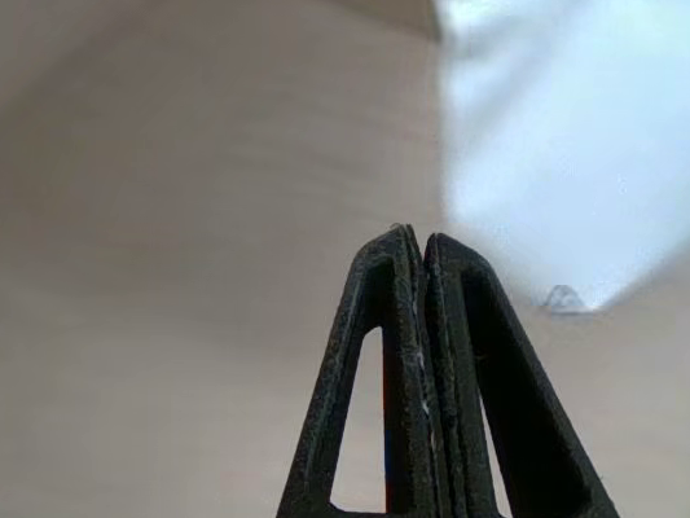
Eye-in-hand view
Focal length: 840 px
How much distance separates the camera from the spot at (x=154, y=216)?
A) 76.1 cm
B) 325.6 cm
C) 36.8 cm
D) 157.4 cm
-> C
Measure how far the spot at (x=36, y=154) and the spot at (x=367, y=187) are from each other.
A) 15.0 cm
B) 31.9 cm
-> A
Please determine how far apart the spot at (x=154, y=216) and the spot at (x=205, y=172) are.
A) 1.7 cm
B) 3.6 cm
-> B
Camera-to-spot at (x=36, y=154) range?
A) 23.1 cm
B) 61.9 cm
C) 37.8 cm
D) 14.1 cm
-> C
